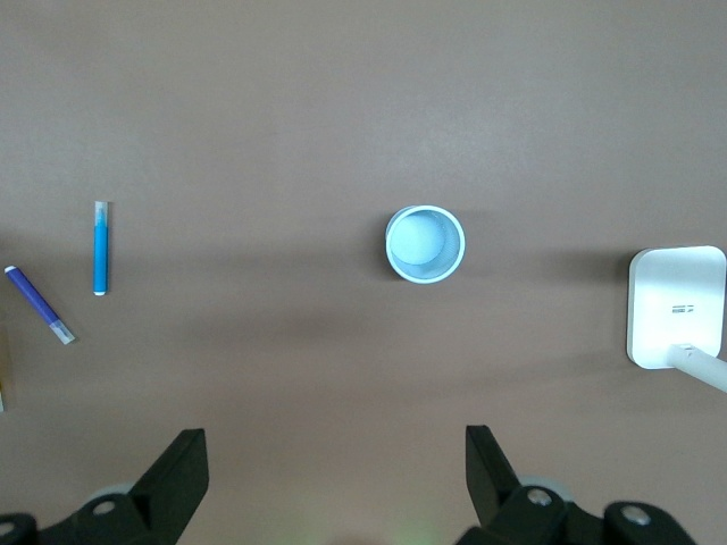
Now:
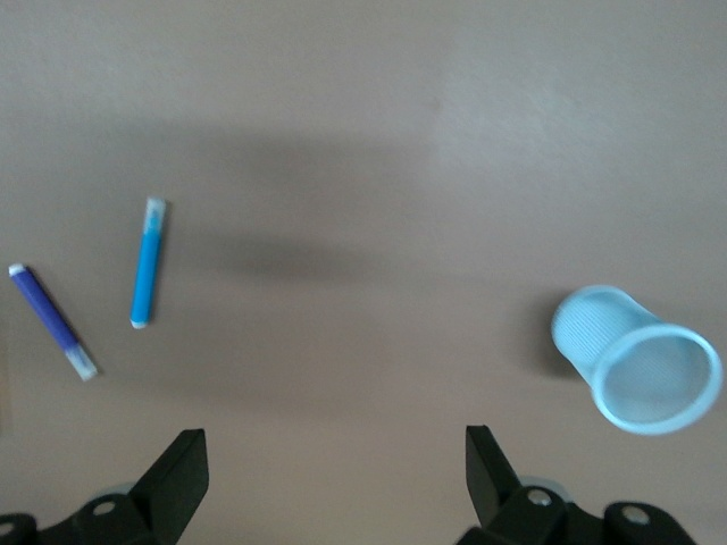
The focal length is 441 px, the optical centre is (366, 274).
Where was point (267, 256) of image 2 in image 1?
[181, 227]
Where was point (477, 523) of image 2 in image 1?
on the gripper
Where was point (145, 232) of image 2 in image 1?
[96, 224]
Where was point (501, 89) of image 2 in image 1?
[308, 90]
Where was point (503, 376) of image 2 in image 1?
[361, 286]
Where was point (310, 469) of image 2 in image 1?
[241, 389]
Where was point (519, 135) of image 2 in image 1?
[327, 116]
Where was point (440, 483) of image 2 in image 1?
[338, 382]
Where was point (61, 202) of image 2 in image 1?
[37, 215]
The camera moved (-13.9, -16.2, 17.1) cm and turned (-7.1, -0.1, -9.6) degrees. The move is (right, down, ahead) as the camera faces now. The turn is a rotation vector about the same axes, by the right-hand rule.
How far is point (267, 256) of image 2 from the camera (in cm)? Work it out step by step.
In image 1: (181, 227)
Lens distortion: small
Corrected for the turn = (181, 227) rotated by (7.1, 0.1, 9.6) degrees = (192, 140)
Parallax in y = 140 − 256 = -116 px
Pixels from centre = 140 − 274 = -134 px
Depth = (focal length × move down − pixels from centre × move ahead) ÷ parallax = (441 × (-16.2) − (-134) × 17.1) ÷ (-116) = (-7144.2 − (-2291.4)) ÷ (-116) = -4852.8 ÷ (-116) = 41.8 cm
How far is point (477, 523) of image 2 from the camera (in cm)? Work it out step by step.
In image 1: it moves with the camera, so can't triangulate
Estimated depth ≈ 49.3 cm
